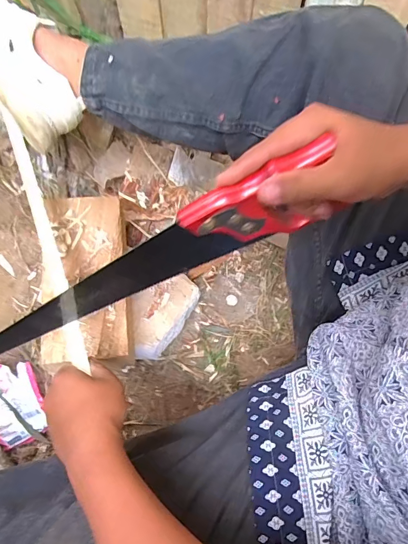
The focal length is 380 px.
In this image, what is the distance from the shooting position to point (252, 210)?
351 mm

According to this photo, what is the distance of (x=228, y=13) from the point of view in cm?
76.9

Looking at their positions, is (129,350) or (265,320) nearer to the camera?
(129,350)

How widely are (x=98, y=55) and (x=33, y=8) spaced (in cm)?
42.9

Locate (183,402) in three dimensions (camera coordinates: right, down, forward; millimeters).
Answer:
(-35, 240, 640)

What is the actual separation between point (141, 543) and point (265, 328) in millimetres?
478

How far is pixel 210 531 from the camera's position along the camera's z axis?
323 millimetres

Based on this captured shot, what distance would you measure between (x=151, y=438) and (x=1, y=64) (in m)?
0.510

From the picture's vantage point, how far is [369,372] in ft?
1.109

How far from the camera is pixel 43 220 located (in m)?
0.572

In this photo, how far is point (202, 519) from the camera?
33.2 centimetres

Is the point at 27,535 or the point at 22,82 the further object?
the point at 22,82

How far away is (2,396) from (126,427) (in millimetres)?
203

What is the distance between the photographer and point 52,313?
441 millimetres

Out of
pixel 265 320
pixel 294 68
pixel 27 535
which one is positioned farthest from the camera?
pixel 265 320

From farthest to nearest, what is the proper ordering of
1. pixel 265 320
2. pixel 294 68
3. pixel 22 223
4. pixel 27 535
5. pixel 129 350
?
pixel 22 223, pixel 265 320, pixel 129 350, pixel 294 68, pixel 27 535

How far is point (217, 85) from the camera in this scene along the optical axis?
1.676 ft

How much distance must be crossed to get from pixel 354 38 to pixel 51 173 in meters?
0.602

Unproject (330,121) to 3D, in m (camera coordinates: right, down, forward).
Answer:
(0.097, -0.104, 0.317)

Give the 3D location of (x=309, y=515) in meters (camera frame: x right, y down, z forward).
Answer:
(0.097, 0.227, 0.308)

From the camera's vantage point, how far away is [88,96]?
0.563 metres

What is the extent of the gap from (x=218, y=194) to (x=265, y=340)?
40.2cm

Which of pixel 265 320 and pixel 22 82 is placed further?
pixel 265 320
